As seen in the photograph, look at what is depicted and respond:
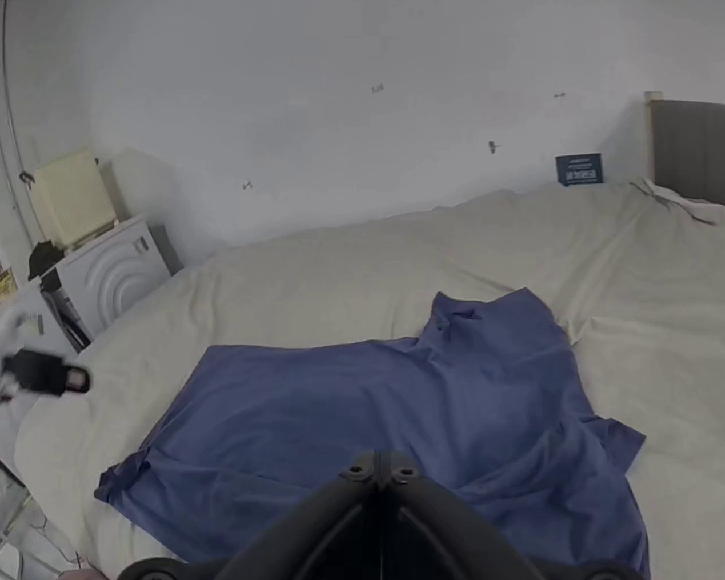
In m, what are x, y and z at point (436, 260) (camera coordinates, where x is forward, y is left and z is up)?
(0.663, -0.153, 0.062)

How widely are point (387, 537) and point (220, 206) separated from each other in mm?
1546

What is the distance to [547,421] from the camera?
268 mm

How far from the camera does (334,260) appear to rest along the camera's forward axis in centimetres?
85.4

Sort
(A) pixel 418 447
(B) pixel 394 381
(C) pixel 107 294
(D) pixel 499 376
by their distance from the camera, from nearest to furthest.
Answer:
(A) pixel 418 447 → (D) pixel 499 376 → (B) pixel 394 381 → (C) pixel 107 294

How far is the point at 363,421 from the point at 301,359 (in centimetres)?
17.7

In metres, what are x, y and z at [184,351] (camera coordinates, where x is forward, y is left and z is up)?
(0.634, 0.389, -0.127)

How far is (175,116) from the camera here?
3.968 ft

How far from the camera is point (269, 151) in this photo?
1.205 meters

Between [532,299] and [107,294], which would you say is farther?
[107,294]

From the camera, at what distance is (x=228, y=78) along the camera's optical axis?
3.536 ft

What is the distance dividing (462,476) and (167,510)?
13.99 inches

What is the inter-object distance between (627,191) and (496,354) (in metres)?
0.790

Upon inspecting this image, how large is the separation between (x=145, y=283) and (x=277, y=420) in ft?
4.438

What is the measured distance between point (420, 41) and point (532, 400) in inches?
43.87

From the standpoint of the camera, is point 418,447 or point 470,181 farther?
point 470,181

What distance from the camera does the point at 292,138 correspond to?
1.158 meters

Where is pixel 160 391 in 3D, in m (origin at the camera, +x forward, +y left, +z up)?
(0.527, 0.390, -0.188)

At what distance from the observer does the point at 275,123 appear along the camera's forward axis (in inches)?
44.98

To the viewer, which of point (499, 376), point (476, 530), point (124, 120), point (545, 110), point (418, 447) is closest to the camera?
point (476, 530)

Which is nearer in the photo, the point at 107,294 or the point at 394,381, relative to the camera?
the point at 394,381

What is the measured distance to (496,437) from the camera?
27.9 cm

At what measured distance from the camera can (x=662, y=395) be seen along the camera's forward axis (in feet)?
0.770
